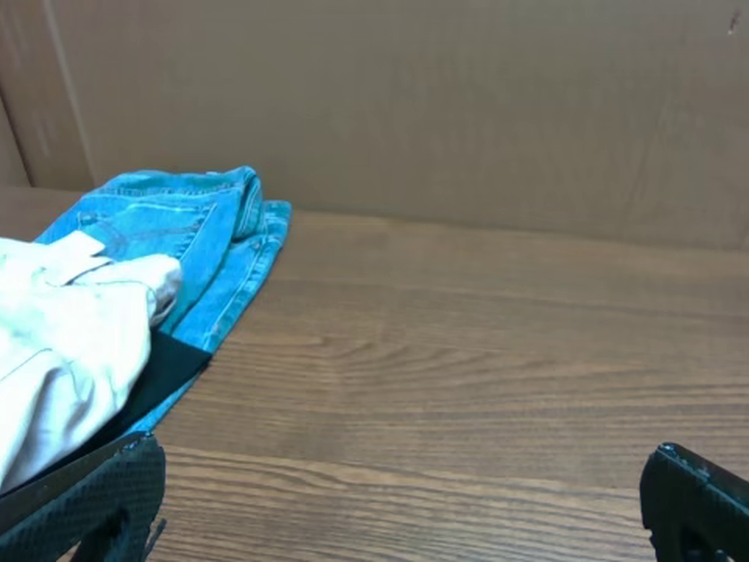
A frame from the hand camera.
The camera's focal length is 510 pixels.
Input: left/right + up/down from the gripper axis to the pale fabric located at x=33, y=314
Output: 244 millimeters left, then 91 millimeters down.
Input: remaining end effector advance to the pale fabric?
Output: Roughly 214 millimeters.
